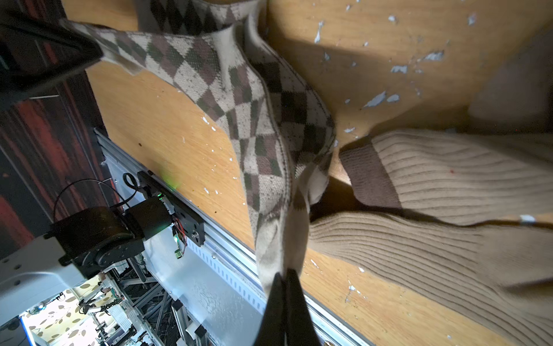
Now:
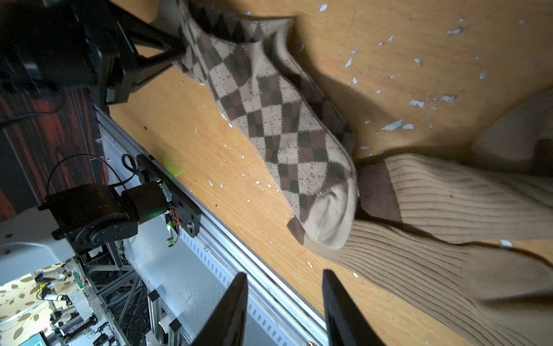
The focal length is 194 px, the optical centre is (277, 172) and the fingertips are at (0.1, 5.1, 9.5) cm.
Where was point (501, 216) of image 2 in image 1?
[514, 187]
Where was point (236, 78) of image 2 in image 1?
[203, 76]
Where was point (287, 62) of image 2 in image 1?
[261, 49]
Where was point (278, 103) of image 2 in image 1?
[248, 101]
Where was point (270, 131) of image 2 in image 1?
[242, 133]
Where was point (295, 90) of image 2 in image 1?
[261, 85]
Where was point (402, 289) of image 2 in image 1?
[412, 280]
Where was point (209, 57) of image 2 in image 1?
[168, 58]
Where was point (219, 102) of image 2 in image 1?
[197, 106]
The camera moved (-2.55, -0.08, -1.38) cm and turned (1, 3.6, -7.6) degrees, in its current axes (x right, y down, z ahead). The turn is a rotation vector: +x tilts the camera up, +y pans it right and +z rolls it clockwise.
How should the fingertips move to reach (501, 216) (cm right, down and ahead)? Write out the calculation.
Same point in image 1: (514, 187)
Lens distortion: small
With the camera's turn undone = (514, 187) rotated by (-1, -3.6, 7.6) degrees = (482, 218)
Shift in x = 482 - 501 = -19 px
Pixels from centre = 482 - 277 = 205 px
Depth = (focal length * move right - pixels from centre * move ahead) / shift = (194 * (-2.55) - 205 * (-1.38)) / (-19) = (-494.7 - (-282.9)) / (-19) = -211.8 / (-19) = 11.1 cm
Right of the camera ~ 12.9 cm
Down from the camera ~ 2.4 cm
From the fingertips = (right, down, depth) - fingertips = (12.9, 2.4, 11.1) - (0.1, 5.1, 9.5) = (12.8, -2.7, 1.6) cm
Between the fingers? no
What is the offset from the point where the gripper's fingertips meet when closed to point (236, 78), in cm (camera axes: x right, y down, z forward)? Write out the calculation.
Same point in image 1: (203, 76)
Lens distortion: small
With the camera's turn undone = (203, 76) rotated by (-1, -3.6, 7.6) degrees = (203, 68)
Shift in x = 203 - 236 = -33 px
Pixels from centre = 203 - 277 = -74 px
Depth = (focal length * move right - pixels from centre * move ahead) / shift = (194 * (-2.55) - (-74) * (-1.38)) / (-33) = (-494.7 - 102.12) / (-33) = -596.82 / (-33) = 18.1 cm
Right of the camera ~ -3.8 cm
Down from the camera ~ -8.2 cm
From the fingertips = (right, down, depth) - fingertips = (-3.8, -8.2, 18.1) - (0.1, 5.1, 9.5) = (-3.9, -13.3, 8.6) cm
Between the fingers? no
